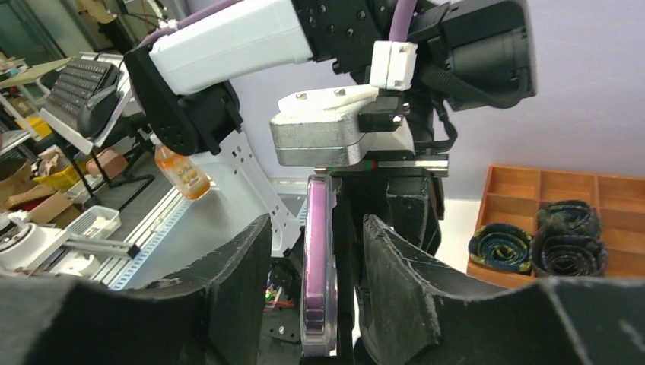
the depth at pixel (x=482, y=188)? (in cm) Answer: About 70.2 centimetres
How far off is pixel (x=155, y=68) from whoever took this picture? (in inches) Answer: About 12.8 inches
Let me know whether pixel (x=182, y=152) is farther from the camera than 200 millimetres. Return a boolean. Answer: True
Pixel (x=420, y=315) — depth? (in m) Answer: About 0.064 metres
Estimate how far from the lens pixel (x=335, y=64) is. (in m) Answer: About 0.236 metres
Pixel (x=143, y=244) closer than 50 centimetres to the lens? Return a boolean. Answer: False
